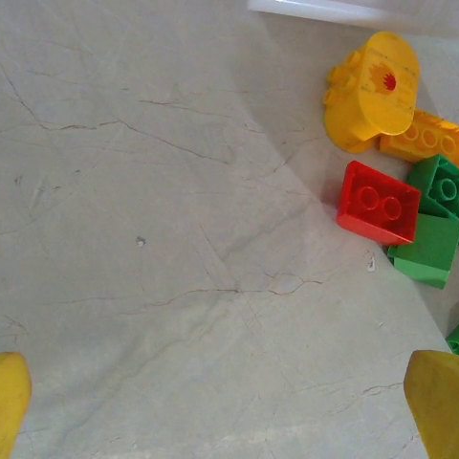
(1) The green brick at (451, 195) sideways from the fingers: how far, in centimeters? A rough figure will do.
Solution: Right by 14 centimeters.
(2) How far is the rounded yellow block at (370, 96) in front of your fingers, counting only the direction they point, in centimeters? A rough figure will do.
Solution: 14 centimeters.
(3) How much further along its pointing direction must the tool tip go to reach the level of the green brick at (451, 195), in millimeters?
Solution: 142 millimeters.
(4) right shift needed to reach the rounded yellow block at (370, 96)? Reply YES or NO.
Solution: YES.
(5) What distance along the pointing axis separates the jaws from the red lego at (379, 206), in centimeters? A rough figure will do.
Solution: 12 centimeters.
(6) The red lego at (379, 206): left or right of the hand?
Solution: Right.
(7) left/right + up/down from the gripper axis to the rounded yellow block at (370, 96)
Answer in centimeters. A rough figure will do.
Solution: Right by 8 centimeters / up by 5 centimeters.
